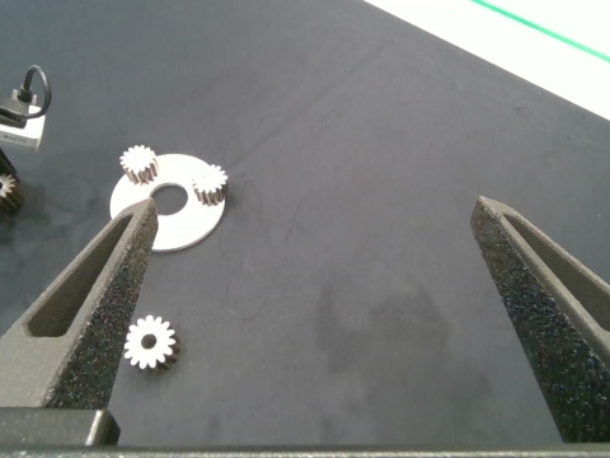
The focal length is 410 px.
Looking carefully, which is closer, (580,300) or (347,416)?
(580,300)

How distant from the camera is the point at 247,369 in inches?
16.31

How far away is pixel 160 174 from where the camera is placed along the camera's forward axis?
0.515 m

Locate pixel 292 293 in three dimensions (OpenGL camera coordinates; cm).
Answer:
(-1.4, -7.1, -45.8)

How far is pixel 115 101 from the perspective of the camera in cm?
58.5

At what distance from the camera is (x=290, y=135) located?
57.4cm

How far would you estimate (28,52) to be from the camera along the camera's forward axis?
0.625 metres

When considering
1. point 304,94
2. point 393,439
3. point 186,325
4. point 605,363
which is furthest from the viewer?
point 304,94

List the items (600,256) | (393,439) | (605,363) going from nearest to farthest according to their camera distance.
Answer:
(605,363) < (393,439) < (600,256)

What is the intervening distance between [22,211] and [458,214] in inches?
21.26

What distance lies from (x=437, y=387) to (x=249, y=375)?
0.618 feet

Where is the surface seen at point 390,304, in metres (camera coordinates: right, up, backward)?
(0.093, -0.083, -0.462)

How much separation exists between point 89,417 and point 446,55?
741mm

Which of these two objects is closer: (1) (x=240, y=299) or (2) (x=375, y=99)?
(1) (x=240, y=299)

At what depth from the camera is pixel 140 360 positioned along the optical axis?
1.274ft

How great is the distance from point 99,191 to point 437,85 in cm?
51.1

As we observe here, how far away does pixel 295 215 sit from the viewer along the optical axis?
0.509 metres

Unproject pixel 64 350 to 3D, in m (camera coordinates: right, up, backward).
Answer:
(-0.043, -0.022, -0.071)

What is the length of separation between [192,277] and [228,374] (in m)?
0.114

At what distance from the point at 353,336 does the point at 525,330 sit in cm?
35.0

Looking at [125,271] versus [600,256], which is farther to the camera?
[600,256]

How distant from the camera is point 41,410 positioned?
0.061 meters

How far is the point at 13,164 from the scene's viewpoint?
516 millimetres
